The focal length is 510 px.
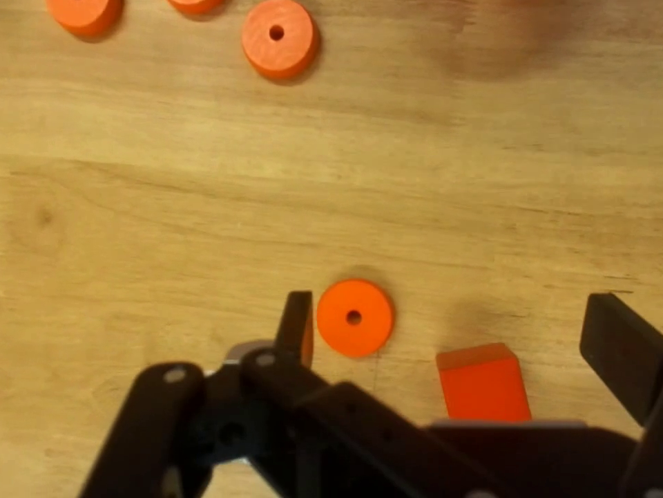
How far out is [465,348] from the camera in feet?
0.790

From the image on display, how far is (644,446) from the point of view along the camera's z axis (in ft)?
0.255

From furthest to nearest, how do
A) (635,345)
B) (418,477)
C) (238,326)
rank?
1. (238,326)
2. (635,345)
3. (418,477)

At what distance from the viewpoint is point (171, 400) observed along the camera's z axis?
3.96 inches

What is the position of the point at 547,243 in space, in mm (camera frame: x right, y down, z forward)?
(102, -3, 235)

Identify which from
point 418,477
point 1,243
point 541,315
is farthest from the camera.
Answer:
point 1,243

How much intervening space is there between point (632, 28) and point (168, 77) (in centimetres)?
22.6

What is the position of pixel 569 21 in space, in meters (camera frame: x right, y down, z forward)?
(0.112, -0.107, 0.234)

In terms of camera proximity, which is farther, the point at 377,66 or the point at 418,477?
the point at 377,66

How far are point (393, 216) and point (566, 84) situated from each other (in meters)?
0.101

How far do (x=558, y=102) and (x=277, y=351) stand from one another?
0.190 metres

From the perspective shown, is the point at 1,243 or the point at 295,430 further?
the point at 1,243

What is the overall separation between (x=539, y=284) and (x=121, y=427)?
19.7 cm

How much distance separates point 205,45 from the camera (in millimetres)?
262

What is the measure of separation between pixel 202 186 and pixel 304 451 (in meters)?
0.190

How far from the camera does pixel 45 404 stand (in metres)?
0.275

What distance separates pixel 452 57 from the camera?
0.795 ft

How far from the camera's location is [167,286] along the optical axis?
0.265m

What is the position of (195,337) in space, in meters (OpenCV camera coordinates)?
(-0.070, 0.045, 0.262)

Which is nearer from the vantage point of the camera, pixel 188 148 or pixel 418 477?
pixel 418 477

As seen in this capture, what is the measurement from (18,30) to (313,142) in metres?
0.172

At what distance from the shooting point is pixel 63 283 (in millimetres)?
274

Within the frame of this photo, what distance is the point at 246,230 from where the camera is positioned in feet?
0.847
